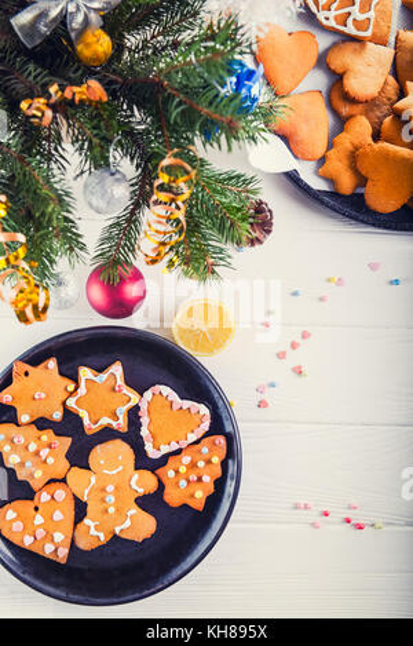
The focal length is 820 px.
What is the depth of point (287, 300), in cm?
89.1
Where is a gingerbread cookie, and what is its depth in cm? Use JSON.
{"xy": [112, 496], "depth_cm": 83.9}
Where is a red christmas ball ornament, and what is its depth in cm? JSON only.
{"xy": [116, 294], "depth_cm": 80.5}
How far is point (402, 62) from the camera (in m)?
0.848
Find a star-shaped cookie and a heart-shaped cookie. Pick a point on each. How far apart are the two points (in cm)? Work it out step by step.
Star-shaped cookie: pixel (102, 398), depth ~ 84.1 cm
Heart-shaped cookie: pixel (170, 420), depth ~ 84.5 cm
Offset in the image plane ~ 7.3 cm
Depth offset = 84.5 - 84.1 = 0.4 cm
Distance = sqrt(offset in the image plane**2 + depth offset**2) = sqrt(7.3**2 + 0.4**2) = 7.3 cm
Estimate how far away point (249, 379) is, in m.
0.885
